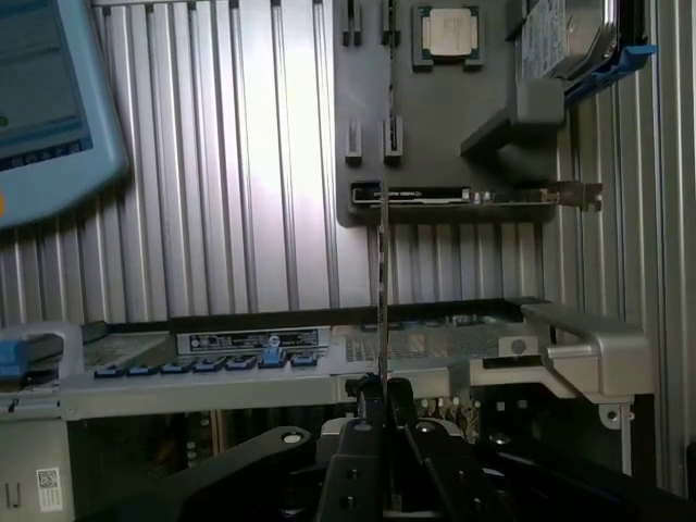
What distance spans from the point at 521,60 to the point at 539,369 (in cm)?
27.0

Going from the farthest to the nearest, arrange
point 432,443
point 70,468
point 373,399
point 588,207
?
point 588,207 > point 70,468 > point 373,399 > point 432,443

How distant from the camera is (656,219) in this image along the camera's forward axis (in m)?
0.412

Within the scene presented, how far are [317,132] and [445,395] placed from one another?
27.2cm

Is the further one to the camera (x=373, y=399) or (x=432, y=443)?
(x=373, y=399)

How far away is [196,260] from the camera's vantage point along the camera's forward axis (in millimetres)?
406

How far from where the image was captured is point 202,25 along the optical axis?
0.401 m

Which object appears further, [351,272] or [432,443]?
[351,272]

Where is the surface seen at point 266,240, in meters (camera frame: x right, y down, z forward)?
(-0.077, -0.024, 0.409)

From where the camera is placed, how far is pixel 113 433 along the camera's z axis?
293 millimetres

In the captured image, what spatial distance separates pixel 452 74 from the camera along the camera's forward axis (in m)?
0.393

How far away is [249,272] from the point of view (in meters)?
0.408

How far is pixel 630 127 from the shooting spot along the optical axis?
410 millimetres

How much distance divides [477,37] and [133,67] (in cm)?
32.3

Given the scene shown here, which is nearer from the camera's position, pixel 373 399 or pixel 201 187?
pixel 373 399

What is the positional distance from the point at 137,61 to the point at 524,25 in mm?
352

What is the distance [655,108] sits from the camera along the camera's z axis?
0.410 meters

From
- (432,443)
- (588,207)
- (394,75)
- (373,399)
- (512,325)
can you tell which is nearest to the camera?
(432,443)

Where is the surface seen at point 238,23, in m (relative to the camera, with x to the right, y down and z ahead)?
(-0.103, -0.230, 0.402)

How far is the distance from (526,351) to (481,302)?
0.138 meters

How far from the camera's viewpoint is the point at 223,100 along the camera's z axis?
1.324 ft

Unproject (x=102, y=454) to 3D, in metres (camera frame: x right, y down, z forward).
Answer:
(-0.161, 0.124, 0.279)

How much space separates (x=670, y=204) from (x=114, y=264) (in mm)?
539
